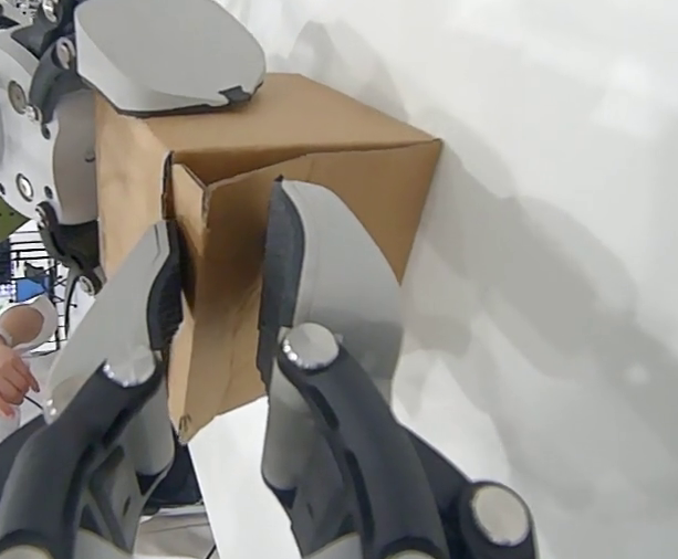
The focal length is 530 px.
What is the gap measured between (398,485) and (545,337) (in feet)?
0.245

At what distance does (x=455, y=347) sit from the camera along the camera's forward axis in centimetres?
16.0

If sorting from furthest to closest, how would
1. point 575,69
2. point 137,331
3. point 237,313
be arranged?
1. point 237,313
2. point 575,69
3. point 137,331

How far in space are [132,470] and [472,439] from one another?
103 millimetres

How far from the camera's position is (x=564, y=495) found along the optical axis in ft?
0.443

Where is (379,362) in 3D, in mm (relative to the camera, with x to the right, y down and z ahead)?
(7, 14, 97)

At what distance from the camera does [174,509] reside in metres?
0.963

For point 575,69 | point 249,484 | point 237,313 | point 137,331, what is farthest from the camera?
point 249,484

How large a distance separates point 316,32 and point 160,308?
0.140 m

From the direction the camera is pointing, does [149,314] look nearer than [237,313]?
Yes

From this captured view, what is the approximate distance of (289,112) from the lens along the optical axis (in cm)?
14.7

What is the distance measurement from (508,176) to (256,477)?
0.257 metres

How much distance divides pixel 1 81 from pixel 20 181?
0.040 meters

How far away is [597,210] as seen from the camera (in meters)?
0.116

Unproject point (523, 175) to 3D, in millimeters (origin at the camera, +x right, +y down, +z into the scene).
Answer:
(44, -26, 130)

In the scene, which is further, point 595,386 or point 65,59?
point 65,59

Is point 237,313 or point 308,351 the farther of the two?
point 237,313

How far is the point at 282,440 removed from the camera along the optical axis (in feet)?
0.303

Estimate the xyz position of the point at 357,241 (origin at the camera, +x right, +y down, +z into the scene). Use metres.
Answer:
(0.003, -0.008, 0.100)

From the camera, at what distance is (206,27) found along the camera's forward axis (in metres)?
0.143

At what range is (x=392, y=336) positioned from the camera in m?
0.098

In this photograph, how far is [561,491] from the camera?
136mm

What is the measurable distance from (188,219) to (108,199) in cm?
6.3
